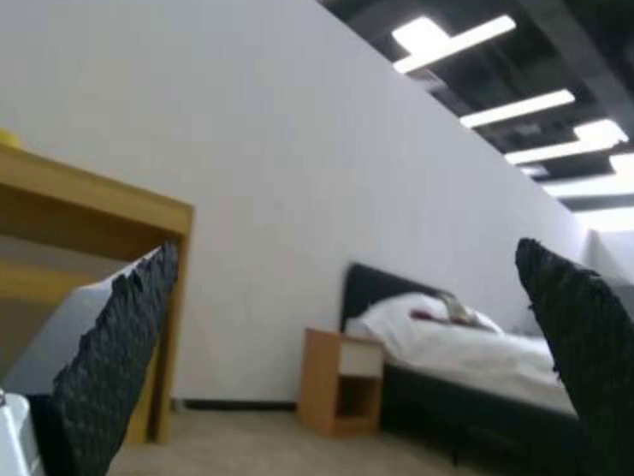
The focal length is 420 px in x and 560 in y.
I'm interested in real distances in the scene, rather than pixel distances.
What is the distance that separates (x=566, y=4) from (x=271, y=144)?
12.671 ft

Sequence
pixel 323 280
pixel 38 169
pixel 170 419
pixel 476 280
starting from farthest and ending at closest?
pixel 476 280
pixel 323 280
pixel 170 419
pixel 38 169

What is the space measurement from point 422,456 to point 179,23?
7.311 feet

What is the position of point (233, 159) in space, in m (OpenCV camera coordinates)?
(-0.499, -0.350, 2.495)

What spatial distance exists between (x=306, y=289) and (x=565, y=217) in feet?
12.911

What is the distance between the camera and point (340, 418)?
2.386 m

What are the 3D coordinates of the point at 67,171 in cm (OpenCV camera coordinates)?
(-98.5, -19.6, 163.7)

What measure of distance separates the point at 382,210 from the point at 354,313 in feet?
2.145

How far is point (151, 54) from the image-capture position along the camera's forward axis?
2207mm

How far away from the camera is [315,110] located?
2.861m

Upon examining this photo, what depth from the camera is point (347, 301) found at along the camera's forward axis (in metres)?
3.011

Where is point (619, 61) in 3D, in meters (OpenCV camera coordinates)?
(3.875, -1.693, 5.345)

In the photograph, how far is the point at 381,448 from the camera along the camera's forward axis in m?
2.300

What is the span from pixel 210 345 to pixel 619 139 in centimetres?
677.4

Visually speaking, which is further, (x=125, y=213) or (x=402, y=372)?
(x=402, y=372)

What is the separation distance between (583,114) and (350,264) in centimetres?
508.4

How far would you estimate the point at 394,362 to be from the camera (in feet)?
8.529

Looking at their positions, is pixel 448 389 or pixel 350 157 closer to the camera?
pixel 448 389

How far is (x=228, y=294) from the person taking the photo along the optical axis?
97.30 inches

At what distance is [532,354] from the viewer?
2.017 metres

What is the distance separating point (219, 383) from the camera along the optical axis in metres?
2.425

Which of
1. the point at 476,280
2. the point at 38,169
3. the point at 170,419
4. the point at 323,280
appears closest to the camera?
the point at 38,169

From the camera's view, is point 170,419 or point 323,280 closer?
point 170,419
